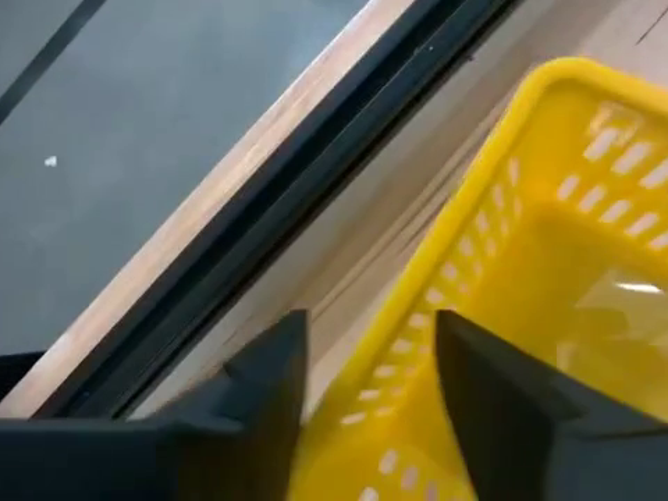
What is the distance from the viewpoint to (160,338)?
15.5 centimetres

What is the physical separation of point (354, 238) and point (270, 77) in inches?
46.61

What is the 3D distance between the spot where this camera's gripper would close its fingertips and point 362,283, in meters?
0.04

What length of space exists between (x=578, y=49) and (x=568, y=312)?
0.08 meters

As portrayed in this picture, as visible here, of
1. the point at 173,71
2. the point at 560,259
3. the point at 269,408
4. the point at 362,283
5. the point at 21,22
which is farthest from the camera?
the point at 21,22

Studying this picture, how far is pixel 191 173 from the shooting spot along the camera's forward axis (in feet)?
4.14

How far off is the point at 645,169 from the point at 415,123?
0.229 feet

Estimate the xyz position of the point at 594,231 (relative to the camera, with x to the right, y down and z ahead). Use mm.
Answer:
(74, -5, 126)

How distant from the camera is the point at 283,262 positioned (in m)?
0.16

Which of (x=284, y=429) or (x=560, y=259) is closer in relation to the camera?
(x=284, y=429)

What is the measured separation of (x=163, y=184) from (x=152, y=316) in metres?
1.22

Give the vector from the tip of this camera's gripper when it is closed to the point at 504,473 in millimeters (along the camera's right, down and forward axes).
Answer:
(17, 16, -38)

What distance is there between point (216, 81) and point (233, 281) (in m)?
1.26

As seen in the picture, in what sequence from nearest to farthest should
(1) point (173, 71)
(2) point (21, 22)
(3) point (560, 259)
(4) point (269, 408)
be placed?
(4) point (269, 408)
(3) point (560, 259)
(1) point (173, 71)
(2) point (21, 22)

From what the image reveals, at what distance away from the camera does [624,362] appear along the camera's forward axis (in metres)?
0.12

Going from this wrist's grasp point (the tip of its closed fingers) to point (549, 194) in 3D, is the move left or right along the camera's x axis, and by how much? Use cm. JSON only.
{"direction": "right", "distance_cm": 5.0}

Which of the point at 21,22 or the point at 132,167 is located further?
the point at 21,22

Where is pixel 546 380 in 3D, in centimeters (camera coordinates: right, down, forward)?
(3.3, 2.0, 7.0)

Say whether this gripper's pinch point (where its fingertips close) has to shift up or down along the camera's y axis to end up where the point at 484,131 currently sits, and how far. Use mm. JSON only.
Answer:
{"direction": "up", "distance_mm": 59}

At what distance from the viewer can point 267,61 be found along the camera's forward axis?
123.1 cm

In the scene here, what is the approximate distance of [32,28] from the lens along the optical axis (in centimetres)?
153.5

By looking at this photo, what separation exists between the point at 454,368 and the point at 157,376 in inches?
4.55

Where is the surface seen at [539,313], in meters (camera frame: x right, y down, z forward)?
(0.059, 0.018, 0.130)

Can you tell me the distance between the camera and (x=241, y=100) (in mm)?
1242

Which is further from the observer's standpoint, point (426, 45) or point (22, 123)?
point (22, 123)

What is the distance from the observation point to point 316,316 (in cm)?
15.3

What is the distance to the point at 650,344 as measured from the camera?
0.399 feet
